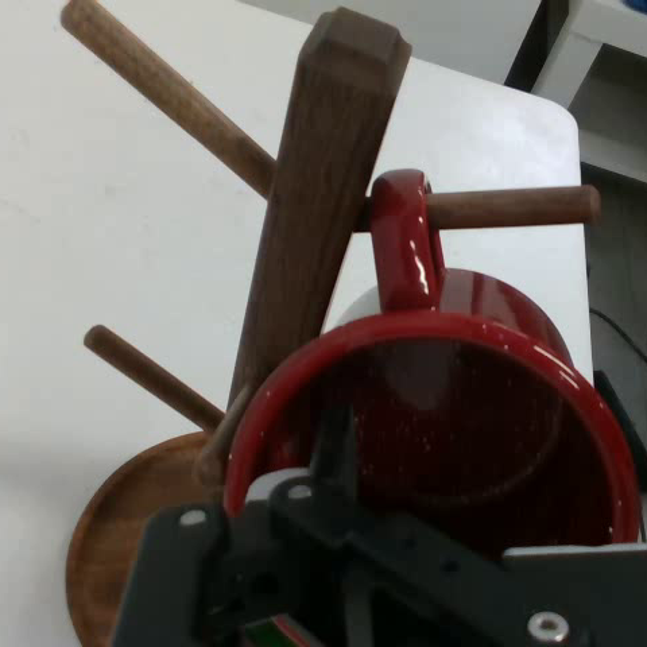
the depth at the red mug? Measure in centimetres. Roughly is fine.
The depth is 26 cm.
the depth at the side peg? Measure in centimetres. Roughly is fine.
The depth is 20 cm.
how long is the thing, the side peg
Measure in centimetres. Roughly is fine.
Around 4 cm long.
